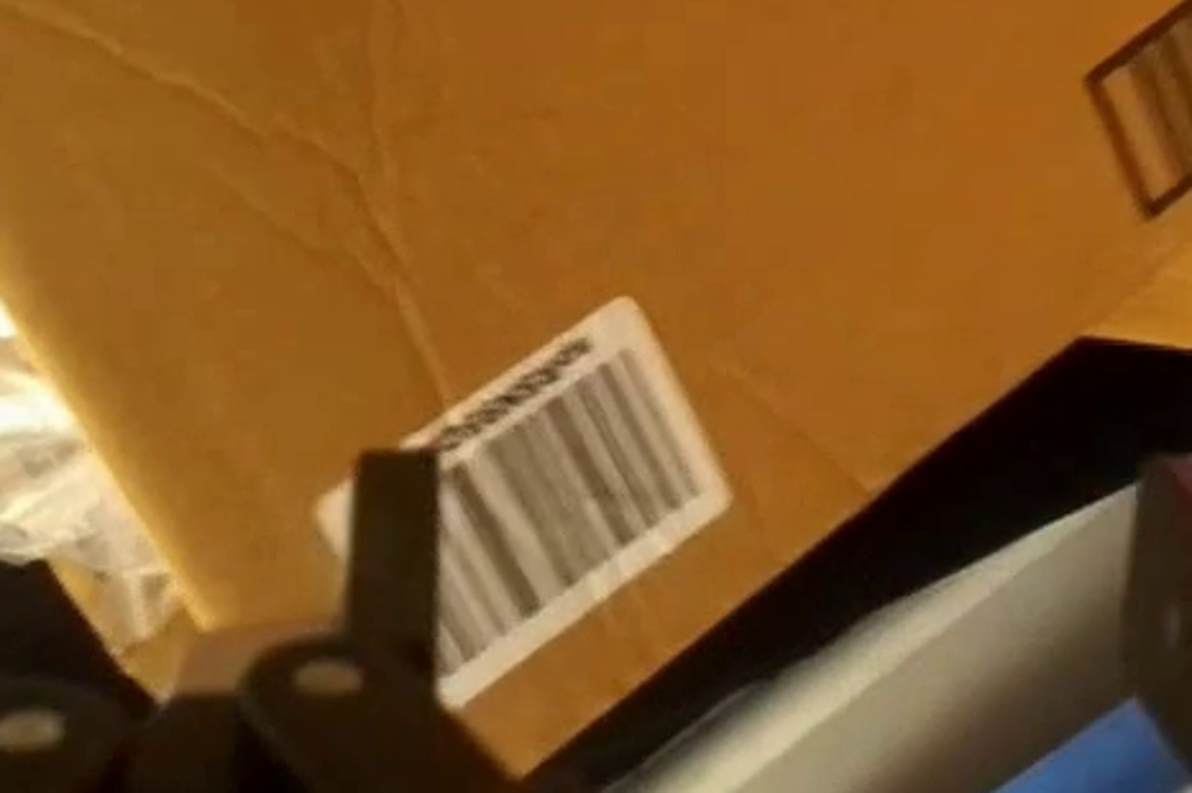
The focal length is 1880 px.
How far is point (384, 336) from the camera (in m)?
0.341
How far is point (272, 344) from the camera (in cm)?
33.2
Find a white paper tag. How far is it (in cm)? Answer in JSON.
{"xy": [581, 477], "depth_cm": 35.7}
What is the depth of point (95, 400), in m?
0.318
